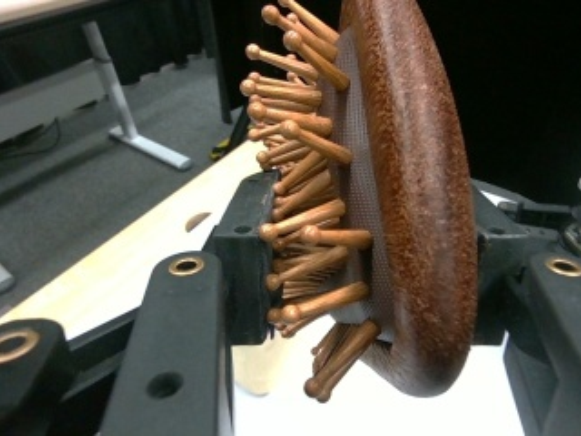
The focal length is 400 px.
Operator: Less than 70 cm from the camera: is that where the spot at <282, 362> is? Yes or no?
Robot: Yes
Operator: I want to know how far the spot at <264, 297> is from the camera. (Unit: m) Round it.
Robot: 0.09 m
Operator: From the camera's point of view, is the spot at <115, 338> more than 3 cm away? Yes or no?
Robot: Yes
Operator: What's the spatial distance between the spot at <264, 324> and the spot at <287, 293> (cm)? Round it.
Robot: 1 cm
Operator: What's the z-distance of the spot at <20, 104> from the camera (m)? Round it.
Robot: 1.47 m
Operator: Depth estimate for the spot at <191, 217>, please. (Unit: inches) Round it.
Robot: 22 in
